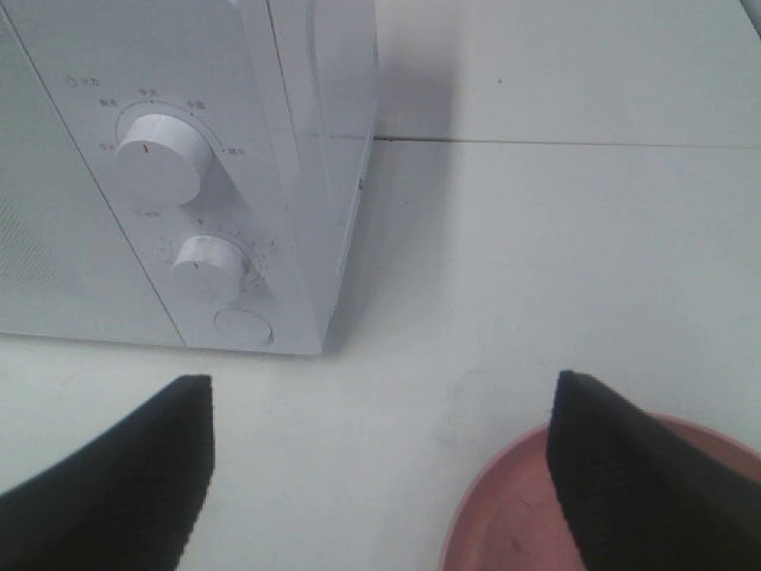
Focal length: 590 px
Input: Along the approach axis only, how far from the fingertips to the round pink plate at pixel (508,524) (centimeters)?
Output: 15.1
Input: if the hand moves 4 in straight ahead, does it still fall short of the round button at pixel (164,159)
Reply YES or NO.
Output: YES
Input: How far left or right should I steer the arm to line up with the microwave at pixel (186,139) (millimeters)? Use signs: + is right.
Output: -80
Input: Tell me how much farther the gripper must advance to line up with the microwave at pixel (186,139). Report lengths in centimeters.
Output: 15.7
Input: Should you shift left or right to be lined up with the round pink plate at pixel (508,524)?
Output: right
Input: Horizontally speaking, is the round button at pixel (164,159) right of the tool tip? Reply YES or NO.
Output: NO
